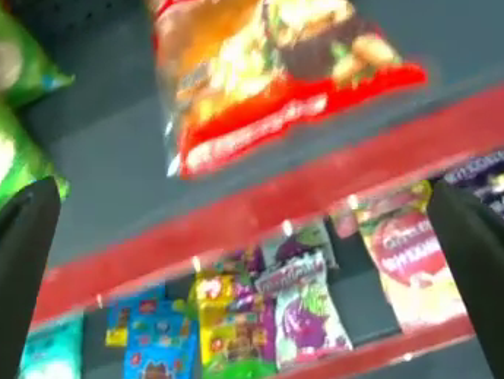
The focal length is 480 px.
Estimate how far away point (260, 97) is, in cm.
31.8
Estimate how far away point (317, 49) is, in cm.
30.3
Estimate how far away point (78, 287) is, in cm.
35.7
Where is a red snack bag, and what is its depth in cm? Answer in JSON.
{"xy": [278, 47], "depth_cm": 30.6}
